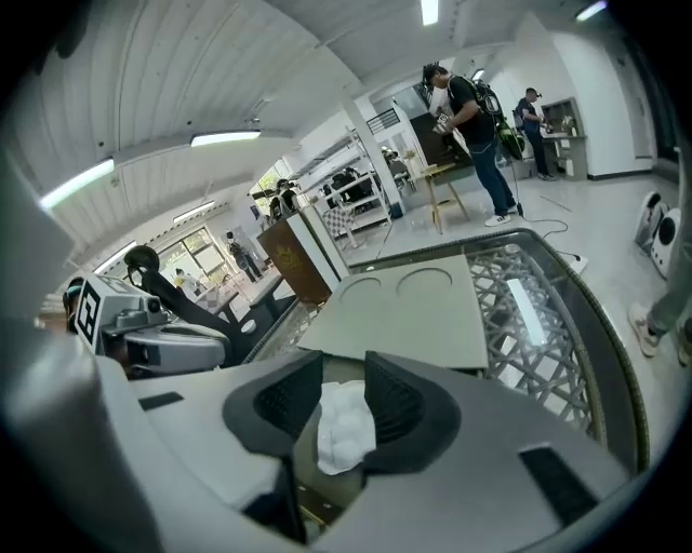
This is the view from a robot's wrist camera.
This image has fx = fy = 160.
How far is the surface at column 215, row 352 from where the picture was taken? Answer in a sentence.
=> The depth is 112mm.
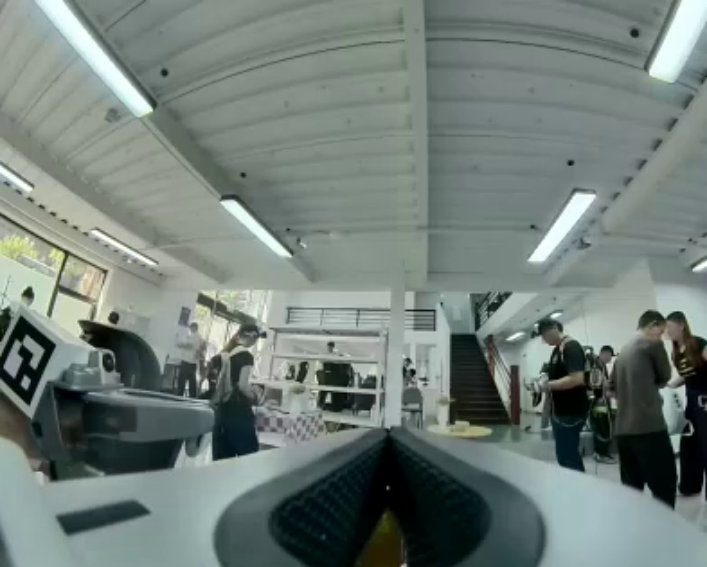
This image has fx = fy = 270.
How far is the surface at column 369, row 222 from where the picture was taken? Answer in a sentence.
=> The depth is 3069mm.
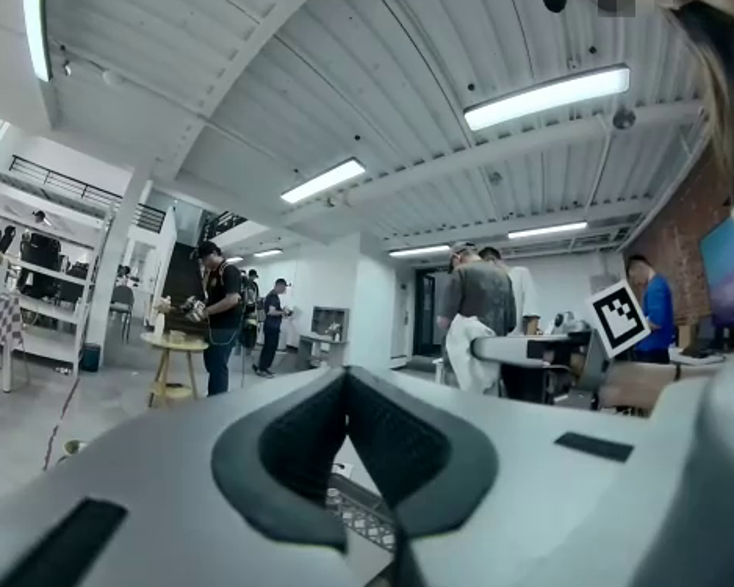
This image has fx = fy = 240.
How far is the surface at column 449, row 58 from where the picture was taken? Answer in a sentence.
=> The depth is 1149mm.
